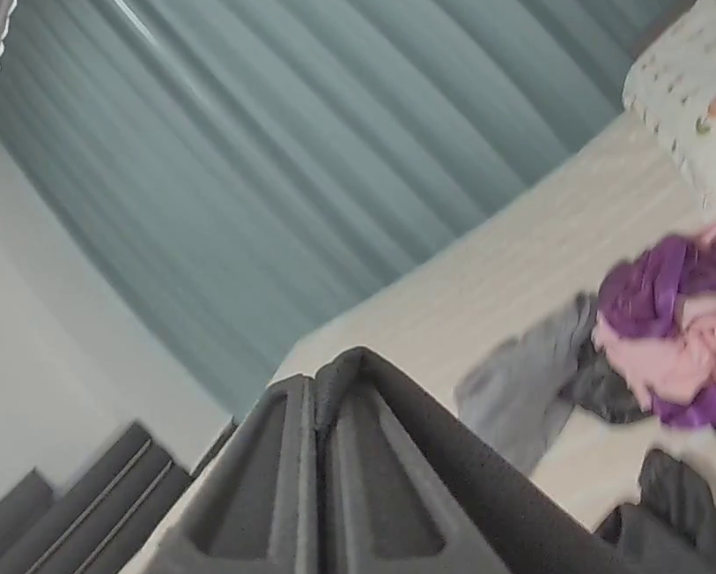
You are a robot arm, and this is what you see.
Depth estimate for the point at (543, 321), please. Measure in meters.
About 0.647m
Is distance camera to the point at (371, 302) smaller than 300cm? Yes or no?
Yes
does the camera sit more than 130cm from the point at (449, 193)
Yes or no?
Yes
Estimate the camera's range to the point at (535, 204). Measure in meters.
About 1.202m
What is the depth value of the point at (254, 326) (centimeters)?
About 253.0cm
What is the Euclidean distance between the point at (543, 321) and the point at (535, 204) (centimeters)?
About 65.3cm
